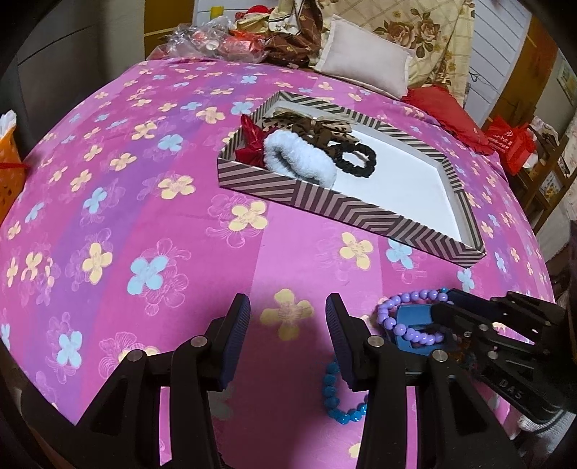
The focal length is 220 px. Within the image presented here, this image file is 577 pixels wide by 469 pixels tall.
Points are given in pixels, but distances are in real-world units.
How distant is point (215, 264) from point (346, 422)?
162mm

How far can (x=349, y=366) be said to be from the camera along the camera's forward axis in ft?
0.23

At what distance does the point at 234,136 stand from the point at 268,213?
9.3 cm

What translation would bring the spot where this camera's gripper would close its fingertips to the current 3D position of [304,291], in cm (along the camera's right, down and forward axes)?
(1.3, 0.5, 4.7)

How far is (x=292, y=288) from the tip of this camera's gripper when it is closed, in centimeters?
4.6

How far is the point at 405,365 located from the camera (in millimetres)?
63

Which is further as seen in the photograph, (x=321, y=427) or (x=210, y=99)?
(x=210, y=99)

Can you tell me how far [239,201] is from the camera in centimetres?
21.5

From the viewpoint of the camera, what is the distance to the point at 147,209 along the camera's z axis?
0.626 ft

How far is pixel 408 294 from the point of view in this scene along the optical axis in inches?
6.97

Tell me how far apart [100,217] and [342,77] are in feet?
2.98

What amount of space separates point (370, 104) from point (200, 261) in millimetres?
492

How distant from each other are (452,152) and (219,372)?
2.186 feet

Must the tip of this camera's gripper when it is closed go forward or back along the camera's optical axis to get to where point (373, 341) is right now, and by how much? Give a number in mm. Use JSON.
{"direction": "back", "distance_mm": 56}

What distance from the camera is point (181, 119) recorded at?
0.28 meters

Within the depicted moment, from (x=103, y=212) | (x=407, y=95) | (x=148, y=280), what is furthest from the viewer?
(x=407, y=95)

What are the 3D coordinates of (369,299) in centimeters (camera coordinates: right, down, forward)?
(7.1, 5.0, 18.2)

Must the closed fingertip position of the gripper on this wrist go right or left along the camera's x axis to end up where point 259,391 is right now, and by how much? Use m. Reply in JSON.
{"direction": "left", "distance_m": 0.020}

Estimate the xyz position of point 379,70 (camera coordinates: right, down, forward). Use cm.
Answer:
(37.1, -70.2, 64.6)

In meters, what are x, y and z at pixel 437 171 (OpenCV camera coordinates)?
(0.282, -0.135, 0.338)

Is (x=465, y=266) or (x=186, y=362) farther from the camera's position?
(x=465, y=266)

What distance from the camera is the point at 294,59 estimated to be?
64.4 centimetres

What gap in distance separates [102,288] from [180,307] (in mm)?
82

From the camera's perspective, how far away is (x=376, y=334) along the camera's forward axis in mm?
165

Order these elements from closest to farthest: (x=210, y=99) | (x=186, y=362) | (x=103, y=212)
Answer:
(x=186, y=362) < (x=103, y=212) < (x=210, y=99)

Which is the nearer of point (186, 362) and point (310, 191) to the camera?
point (186, 362)

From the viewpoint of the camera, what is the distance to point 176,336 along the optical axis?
139mm
